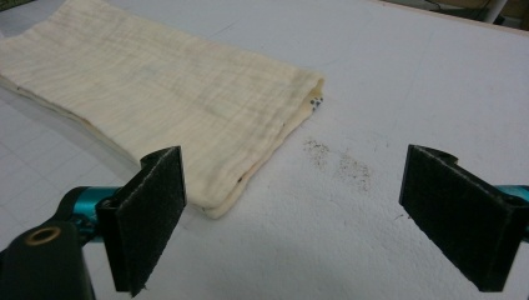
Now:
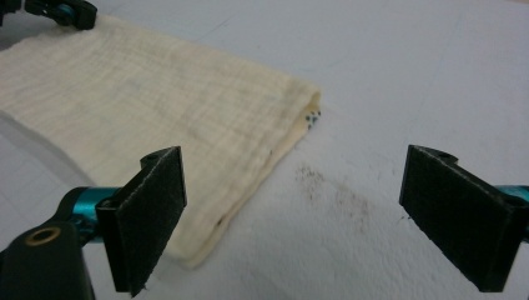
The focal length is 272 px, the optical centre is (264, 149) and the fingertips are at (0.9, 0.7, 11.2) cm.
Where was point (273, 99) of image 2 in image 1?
[282, 85]
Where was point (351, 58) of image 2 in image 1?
[345, 58]
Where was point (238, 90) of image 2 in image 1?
[250, 77]
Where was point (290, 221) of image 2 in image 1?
[302, 181]
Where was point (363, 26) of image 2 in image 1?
[353, 35]
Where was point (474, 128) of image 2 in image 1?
[450, 114]
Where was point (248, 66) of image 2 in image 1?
[259, 58]
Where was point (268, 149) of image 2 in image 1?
[282, 121]
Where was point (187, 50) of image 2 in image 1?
[201, 44]
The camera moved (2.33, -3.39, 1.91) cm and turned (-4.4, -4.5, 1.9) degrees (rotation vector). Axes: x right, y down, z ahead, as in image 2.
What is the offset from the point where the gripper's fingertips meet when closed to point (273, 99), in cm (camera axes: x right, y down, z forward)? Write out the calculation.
Match in image 1: (282, 85)
Lens distortion: small
With the camera's turn undone = (282, 85) rotated by (4.4, 4.5, -1.9) degrees = (302, 61)
Shift in y = 61 − 99 = -38 px
Pixels from centre = 61 − 149 = -88 px
Depth = (focal length × move down − pixels from centre × move ahead) / shift = (272 × (-3.39) − (-88) × 1.91) / (-38) = (-922.08 − (-168.08)) / (-38) = -754 / (-38) = 19.8 cm
Right of the camera = (x − centre x) × depth / focal length = (273 − 264) × 19.8 / 272 = 0.7 cm
Down from the camera = (y − centre y) × depth / focal length = (99 − 149) × 19.8 / 272 = -3.6 cm
From the fingertips = (right, down, depth) − fingertips = (0.7, -3.6, 19.8) − (0.9, 0.7, 11.2) = (-0.2, -4.3, 8.6) cm
Is that point where the fingertips would close? no
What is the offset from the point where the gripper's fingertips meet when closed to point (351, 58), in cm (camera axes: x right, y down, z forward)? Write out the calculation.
Match in image 1: (345, 58)
Lens distortion: small
With the camera's turn undone = (345, 58) rotated by (4.4, 4.5, -1.9) degrees = (368, 28)
Shift in y = 28 − 58 = -30 px
Pixels from centre = 28 − 149 = -121 px
Depth = (focal length × move down − pixels from centre × move ahead) / shift = (272 × (-3.39) − (-121) × 1.91) / (-30) = (-922.08 − (-231.11)) / (-30) = -690.97 / (-30) = 23.0 cm
Right of the camera = (x − centre x) × depth / focal length = (351 − 264) × 23.0 / 272 = 7.4 cm
Down from the camera = (y − centre y) × depth / focal length = (58 − 149) × 23.0 / 272 = -7.7 cm
From the fingertips = (right, down, depth) − fingertips = (7.4, -7.7, 23.0) − (0.9, 0.7, 11.2) = (6.5, -8.4, 11.8) cm
Is that point where the fingertips would close? no
